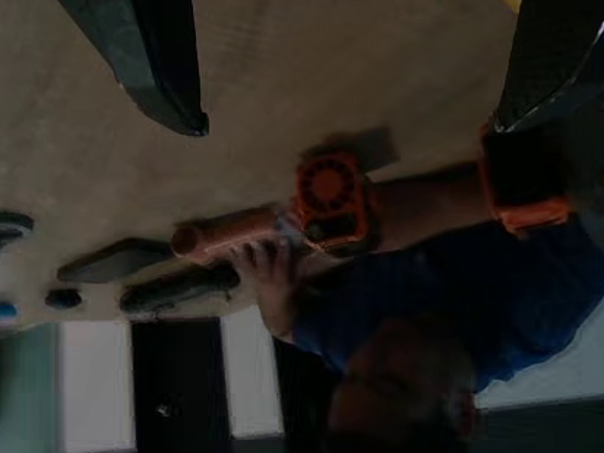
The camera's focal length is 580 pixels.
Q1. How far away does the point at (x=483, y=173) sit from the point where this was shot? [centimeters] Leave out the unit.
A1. 52

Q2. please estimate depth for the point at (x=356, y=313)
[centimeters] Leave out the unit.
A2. 85

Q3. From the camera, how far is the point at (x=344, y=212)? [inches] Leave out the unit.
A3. 20

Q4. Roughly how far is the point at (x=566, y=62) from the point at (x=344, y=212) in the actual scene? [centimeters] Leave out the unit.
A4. 41

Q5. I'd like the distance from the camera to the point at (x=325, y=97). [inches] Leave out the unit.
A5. 17

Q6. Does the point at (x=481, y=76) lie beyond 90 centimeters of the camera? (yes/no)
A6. no

